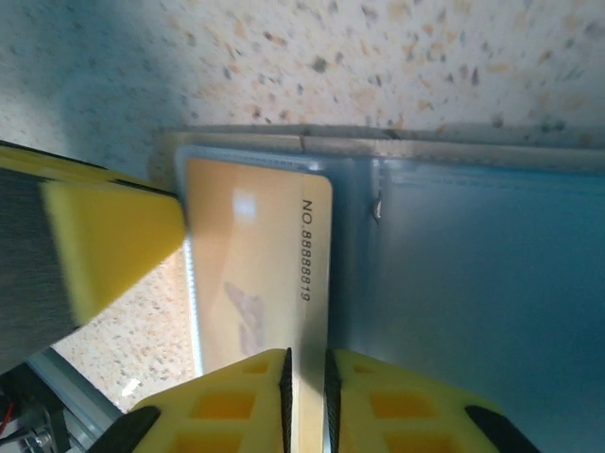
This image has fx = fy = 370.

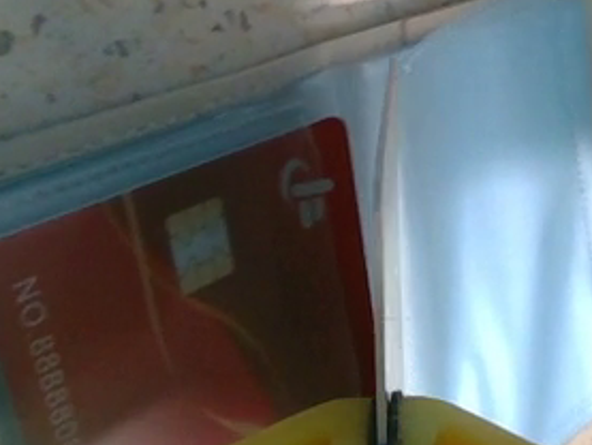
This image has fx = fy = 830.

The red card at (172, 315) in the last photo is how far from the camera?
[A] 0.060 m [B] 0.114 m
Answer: B
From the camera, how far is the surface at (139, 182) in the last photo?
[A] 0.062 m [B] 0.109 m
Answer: B
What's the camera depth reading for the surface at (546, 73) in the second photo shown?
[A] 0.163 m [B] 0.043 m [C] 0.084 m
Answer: A
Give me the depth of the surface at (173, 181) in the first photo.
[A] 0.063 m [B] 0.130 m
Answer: B
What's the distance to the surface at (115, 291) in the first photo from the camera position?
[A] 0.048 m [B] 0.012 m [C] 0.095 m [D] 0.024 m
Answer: C
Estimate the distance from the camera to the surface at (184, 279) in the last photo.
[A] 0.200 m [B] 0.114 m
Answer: B
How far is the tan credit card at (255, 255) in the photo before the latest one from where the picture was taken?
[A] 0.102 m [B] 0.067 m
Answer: A
